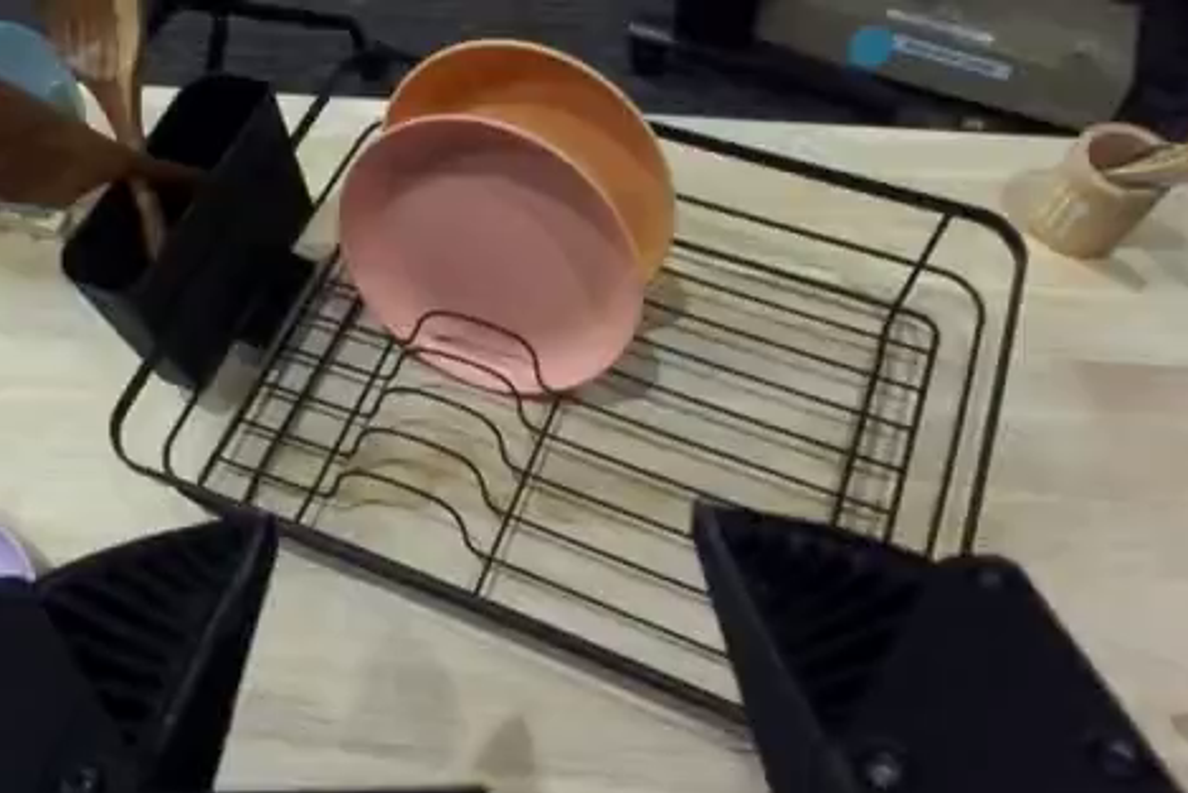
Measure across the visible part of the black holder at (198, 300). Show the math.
True span ≈ 15.1 cm
Edge pixels: (130, 342), (288, 131)
Span in the image = √((288 − 130)² + (342 − 131)²) = 264 px
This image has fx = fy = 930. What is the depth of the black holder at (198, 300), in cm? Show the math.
Distance = focal length × true span ÷ span in the image = 930 × 15.1 ÷ 264 = 53.2 cm
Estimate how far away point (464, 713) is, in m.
0.482
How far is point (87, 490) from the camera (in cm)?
55.1
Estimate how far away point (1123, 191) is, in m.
0.539
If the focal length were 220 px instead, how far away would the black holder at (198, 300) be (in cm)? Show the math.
Distance = focal length × true span ÷ span in the image = 220 × 15.1 ÷ 264 = 12.6 cm
